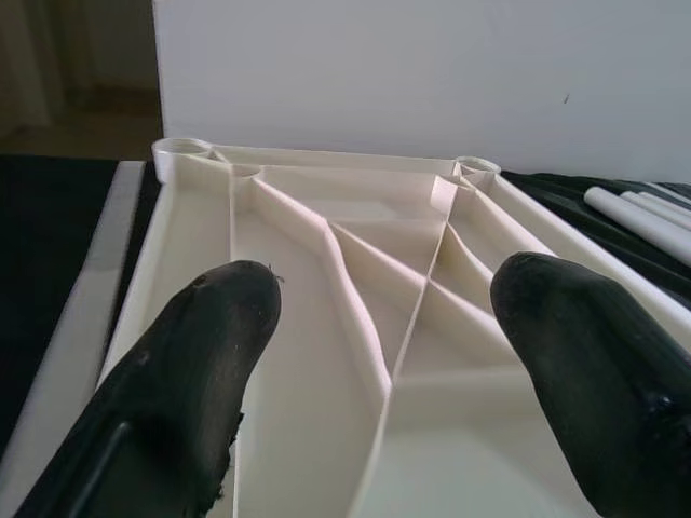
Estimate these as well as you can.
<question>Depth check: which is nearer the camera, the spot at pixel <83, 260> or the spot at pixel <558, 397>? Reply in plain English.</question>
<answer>the spot at pixel <558, 397></answer>
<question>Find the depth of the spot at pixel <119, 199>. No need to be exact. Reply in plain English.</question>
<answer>I'd say 15 inches.</answer>
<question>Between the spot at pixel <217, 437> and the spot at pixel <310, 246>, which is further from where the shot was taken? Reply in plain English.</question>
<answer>The spot at pixel <310, 246>, it's more distant.</answer>
